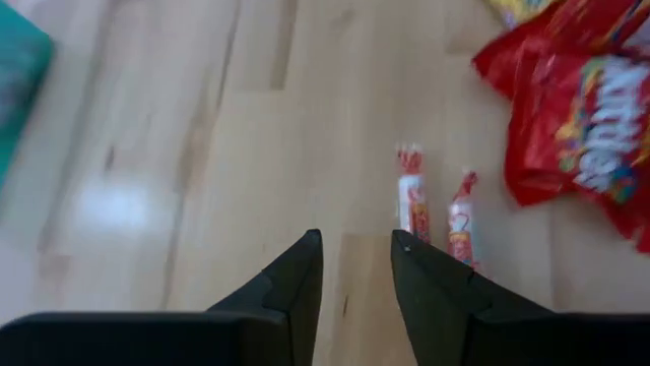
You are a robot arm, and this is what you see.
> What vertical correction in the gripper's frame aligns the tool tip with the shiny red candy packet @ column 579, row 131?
Up by 3.3cm.
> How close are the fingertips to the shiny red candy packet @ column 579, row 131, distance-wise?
9.4cm.
